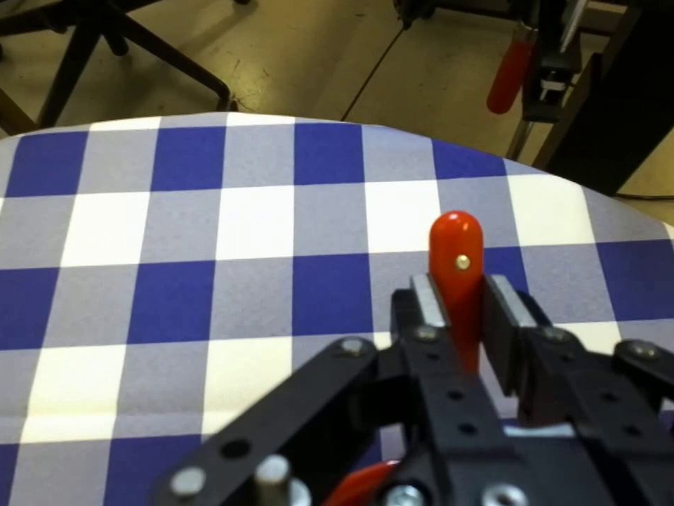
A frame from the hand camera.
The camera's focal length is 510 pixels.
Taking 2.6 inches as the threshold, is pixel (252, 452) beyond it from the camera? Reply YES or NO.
YES.
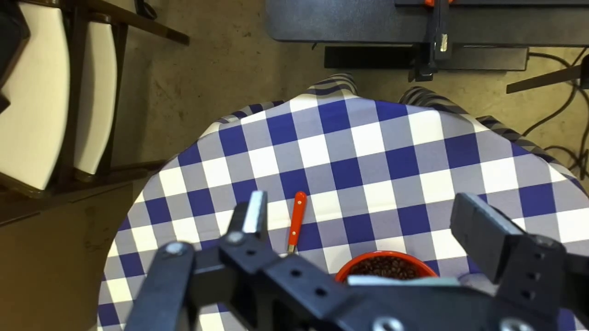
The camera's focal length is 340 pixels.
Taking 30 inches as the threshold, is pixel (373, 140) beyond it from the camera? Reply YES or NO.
NO.
